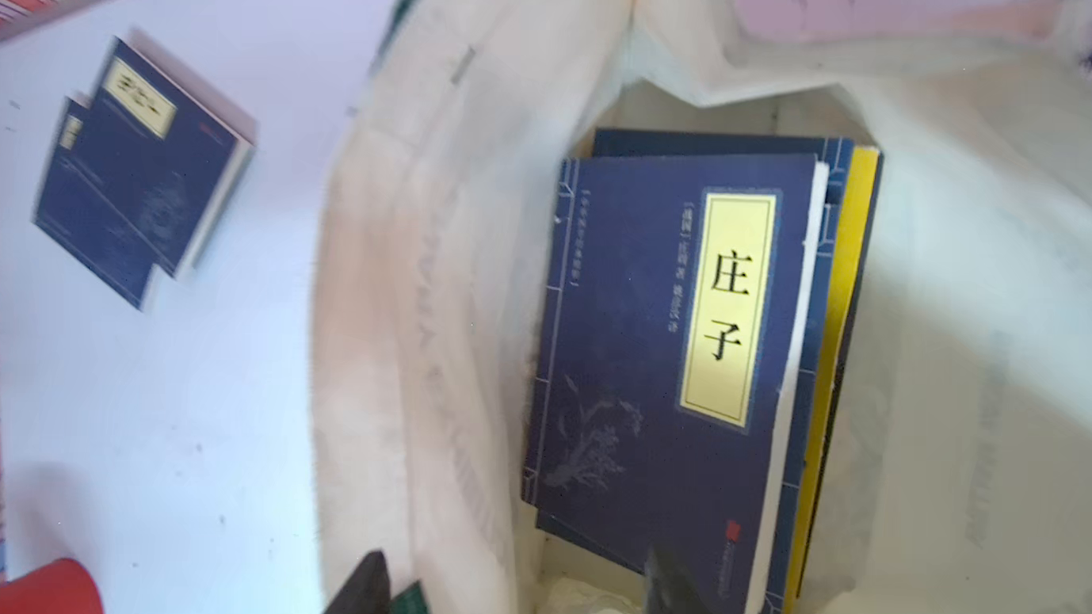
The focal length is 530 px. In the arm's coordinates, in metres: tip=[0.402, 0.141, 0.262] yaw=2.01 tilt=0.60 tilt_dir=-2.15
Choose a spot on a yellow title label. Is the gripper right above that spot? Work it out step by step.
Yellow title label: at (738, 212)
Where the gripper would land: (650, 400)
Error right in the image ~ 0.041 m
Error up in the image ~ 0.083 m
Image right, in the arm's axes = (cos(yaw), sin(yaw)) = (cos(2.01), sin(2.01)) = (-0.425, 0.905)
Image up, in the arm's axes = (-sin(yaw), cos(yaw)) = (-0.905, -0.425)
Move = error right * image right + error up * image up = 0.041 * (-0.425, 0.905) + 0.083 * (-0.905, -0.425) = (-0.093, 0.002) m
New position = tip + move = (0.402, 0.141) + (-0.093, 0.002) = (0.309, 0.143) m
Length of the move = sqrt((-0.093)**2 + 0.002**2) = 0.093 m
Lined up (within 0.02 m)? 0.093 >= 0.02, so no
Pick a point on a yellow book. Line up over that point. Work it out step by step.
Yellow book: at (855, 219)
Where the gripper would land: (650, 400)
Error right in the image ~ 0.090 m
Error up in the image ~ 0.080 m
Image right, in the arm's axes = (cos(yaw), sin(yaw)) = (cos(2.01), sin(2.01)) = (-0.425, 0.905)
Image up, in the arm's axes = (-sin(yaw), cos(yaw)) = (-0.905, -0.425)
Move = error right * image right + error up * image up = 0.090 * (-0.425, 0.905) + 0.080 * (-0.905, -0.425) = (-0.111, 0.047) m
New position = tip + move = (0.402, 0.141) + (-0.111, 0.047) = (0.291, 0.188) m
Length of the move = sqrt((-0.111)**2 + 0.047**2) = 0.121 m
Already lined up (within 0.02 m)? 0.121 >= 0.02, so no
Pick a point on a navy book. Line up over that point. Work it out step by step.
Navy book: at (685, 239)
Where the gripper would land: (650, 400)
Error right in the image ~ 0.018 m
Error up in the image ~ 0.073 m
Image right, in the arm's axes = (cos(yaw), sin(yaw)) = (cos(2.01), sin(2.01)) = (-0.425, 0.905)
Image up, in the arm's axes = (-sin(yaw), cos(yaw)) = (-0.905, -0.425)
Move = error right * image right + error up * image up = 0.018 * (-0.425, 0.905) + 0.073 * (-0.905, -0.425) = (-0.074, -0.015) m
New position = tip + move = (0.402, 0.141) + (-0.074, -0.015) = (0.328, 0.126) m
Length of the move = sqrt((-0.074)**2 + (-0.015)**2) = 0.076 m
Already lined up (within 0.02 m)? 0.076 >= 0.02, so no
